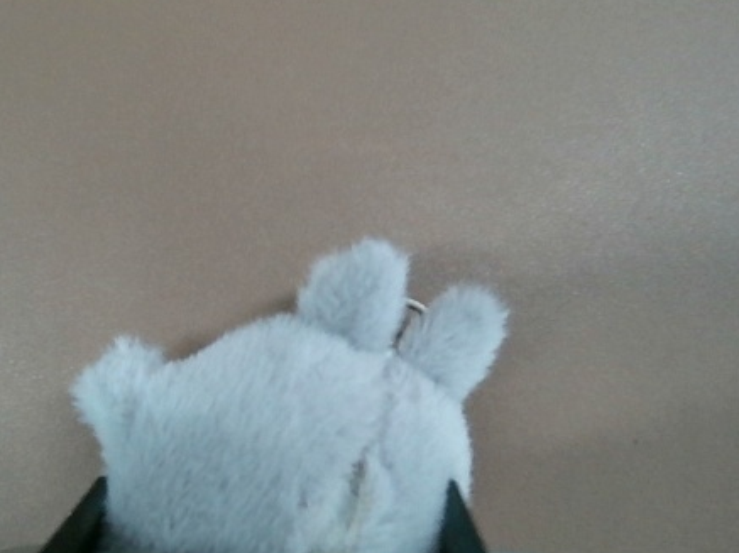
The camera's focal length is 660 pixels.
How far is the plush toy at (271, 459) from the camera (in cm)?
14.5
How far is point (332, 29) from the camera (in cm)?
19.2
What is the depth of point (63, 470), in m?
0.18
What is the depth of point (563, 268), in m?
0.19
